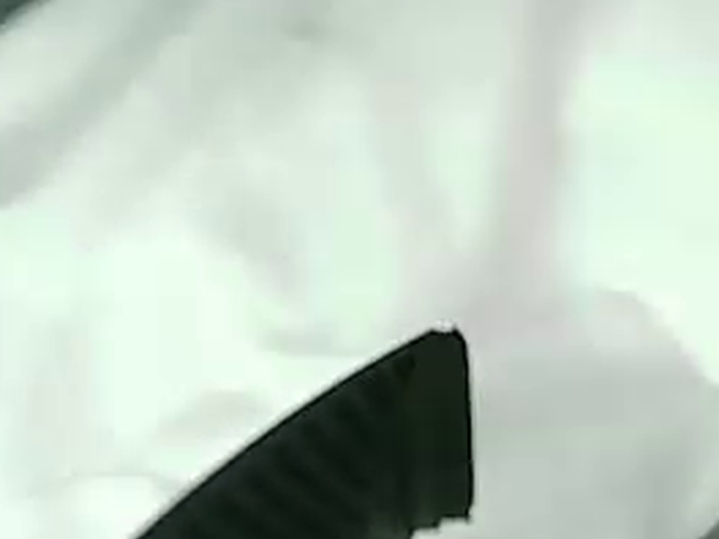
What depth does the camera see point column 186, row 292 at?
It's roughly 25.0 cm from the lens.
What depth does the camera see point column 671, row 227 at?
It's roughly 22.1 cm from the lens.
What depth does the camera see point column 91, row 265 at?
It's roughly 25.2 cm from the lens.
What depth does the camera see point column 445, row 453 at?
It's roughly 12.5 cm from the lens.
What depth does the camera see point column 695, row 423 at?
It's roughly 23.8 cm from the lens.
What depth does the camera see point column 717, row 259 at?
It's roughly 22.1 cm from the lens.
